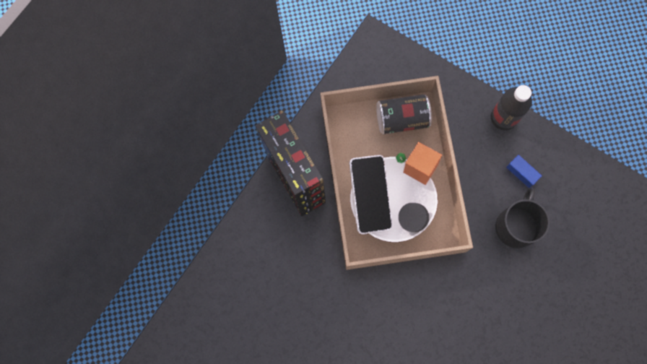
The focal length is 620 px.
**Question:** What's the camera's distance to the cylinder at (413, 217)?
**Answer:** The camera is 1.30 m from the cylinder at (413, 217).

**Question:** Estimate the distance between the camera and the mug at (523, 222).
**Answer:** Estimated at 1.35 m.

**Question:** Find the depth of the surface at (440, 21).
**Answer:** Roughly 2.17 m.

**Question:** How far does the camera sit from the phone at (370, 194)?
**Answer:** Close to 1.31 m.

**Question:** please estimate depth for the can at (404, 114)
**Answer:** 1.34 m or so.

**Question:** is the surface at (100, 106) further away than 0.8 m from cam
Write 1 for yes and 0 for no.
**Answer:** 1

